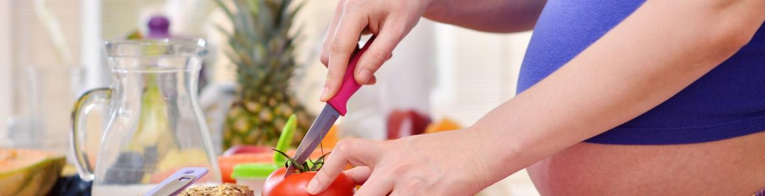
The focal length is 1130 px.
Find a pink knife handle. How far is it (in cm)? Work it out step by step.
Location: (348, 81)
Endpoints: (337, 112), (373, 35)
Apparent size = sqrt((373 - 337)^2 + (112 - 35)^2) = 85 px
Real size: about 9.1 cm
Distance = focal length * real size / apparent size = 1130 * 9.1 / 85 = 121.0 cm
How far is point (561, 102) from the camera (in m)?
1.094
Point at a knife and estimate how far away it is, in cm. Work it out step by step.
Location: (329, 112)
Endpoints: (284, 178), (373, 35)
Apparent size = sqrt((373 - 284)^2 + (178 - 35)^2) = 168 px
Real size: about 18.2 cm
Distance = focal length * real size / apparent size = 1130 * 18.2 / 168 = 122.4 cm
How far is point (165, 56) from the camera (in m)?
1.424
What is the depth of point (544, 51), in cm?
131.9
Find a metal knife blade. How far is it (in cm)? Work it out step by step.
Location: (314, 136)
Endpoints: (285, 178), (333, 108)
Apparent size = sqrt((333 - 285)^2 + (178 - 108)^2) = 85 px
Real size: about 9.2 cm
Distance = focal length * real size / apparent size = 1130 * 9.2 / 85 = 122.3 cm
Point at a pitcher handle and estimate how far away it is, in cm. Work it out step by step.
Location: (81, 129)
Endpoints: (80, 177), (91, 89)
Apparent size = sqrt((91 - 80)^2 + (177 - 89)^2) = 89 px
Real size: about 11.2 cm
Distance = focal length * real size / apparent size = 1130 * 11.2 / 89 = 142.2 cm
